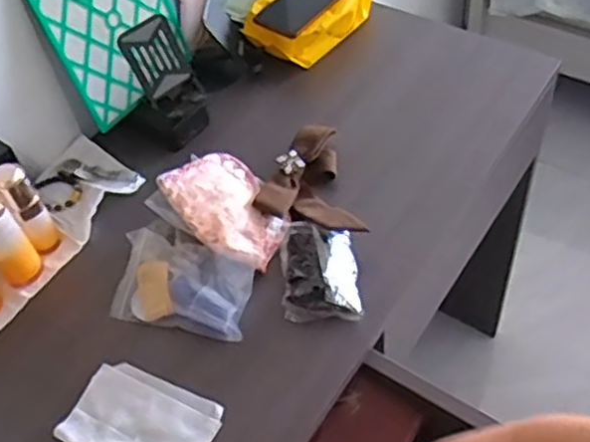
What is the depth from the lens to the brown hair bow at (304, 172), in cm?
79.9
